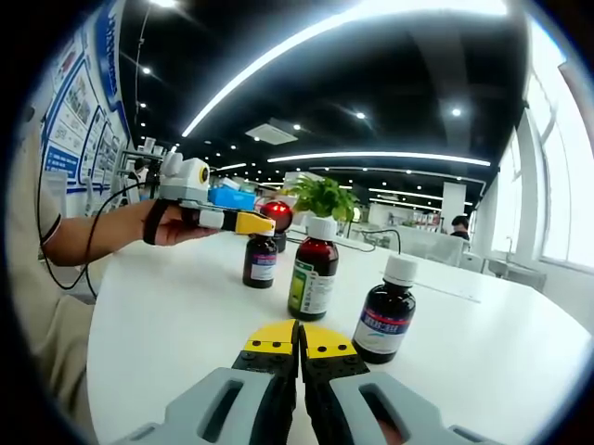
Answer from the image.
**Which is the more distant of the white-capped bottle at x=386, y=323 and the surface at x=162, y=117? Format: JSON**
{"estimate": "surface at x=162, y=117"}

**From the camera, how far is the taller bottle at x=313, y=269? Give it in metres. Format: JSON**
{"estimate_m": 0.199}

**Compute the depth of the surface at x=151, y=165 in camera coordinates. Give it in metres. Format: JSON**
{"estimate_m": 0.595}

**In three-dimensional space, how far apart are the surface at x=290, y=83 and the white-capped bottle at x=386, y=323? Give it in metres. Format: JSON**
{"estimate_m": 3.325}

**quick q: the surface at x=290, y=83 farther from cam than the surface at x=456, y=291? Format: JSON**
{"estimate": true}

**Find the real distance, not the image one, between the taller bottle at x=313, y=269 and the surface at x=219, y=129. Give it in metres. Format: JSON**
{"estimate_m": 5.323}

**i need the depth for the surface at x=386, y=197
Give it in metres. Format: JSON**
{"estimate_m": 4.906}

